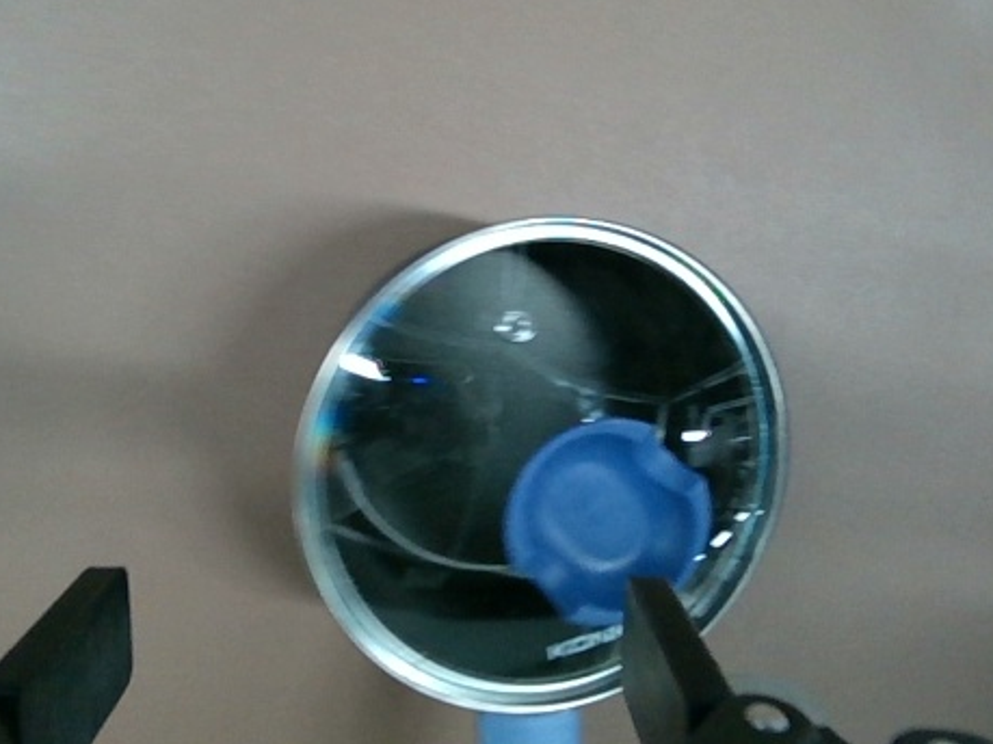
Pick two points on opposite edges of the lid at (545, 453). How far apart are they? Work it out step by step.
Actual size ~ 17.0 cm
Opposite edges: (332, 606), (745, 311)
Size in pixels = sqrt((745 - 332)**2 + (606 - 311)**2) = 508 px
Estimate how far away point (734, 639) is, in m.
0.390
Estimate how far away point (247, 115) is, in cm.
33.8
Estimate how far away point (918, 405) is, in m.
0.397
